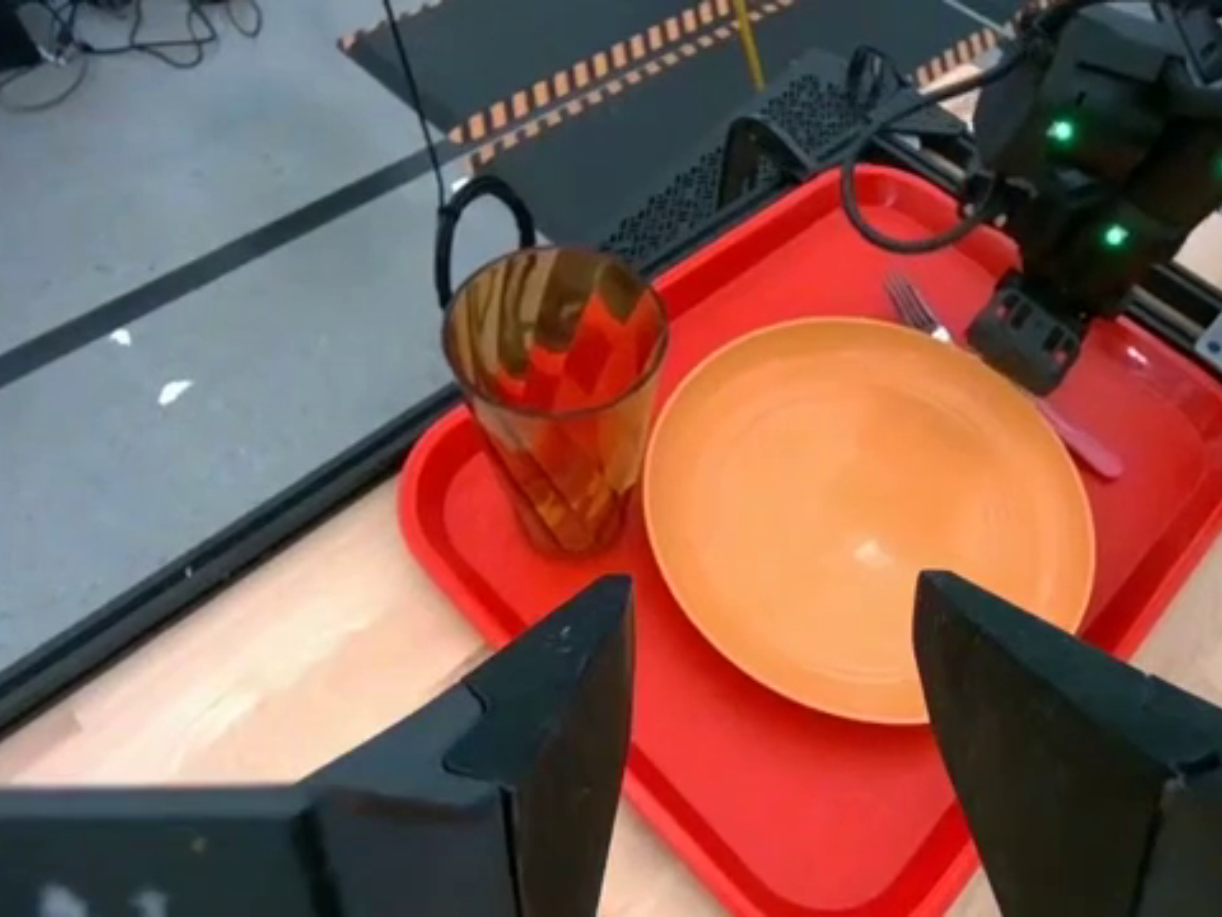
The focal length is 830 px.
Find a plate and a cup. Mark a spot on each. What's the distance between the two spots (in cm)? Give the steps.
Plate: pixel (859, 462), depth ≈ 49.1 cm
Cup: pixel (553, 317), depth ≈ 37.0 cm
Gap in the image plane ≈ 17.2 cm
Depth gap = 49.1 - 37.0 = 12.1 cm
Distance = √(gap in the image plane² + depth gap²) = √(17.2² + 12.1²) = 21.0 cm
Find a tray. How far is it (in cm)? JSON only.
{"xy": [795, 801], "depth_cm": 39.4}
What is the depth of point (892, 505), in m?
0.478
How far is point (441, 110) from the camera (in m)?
1.827
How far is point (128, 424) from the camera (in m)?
1.376
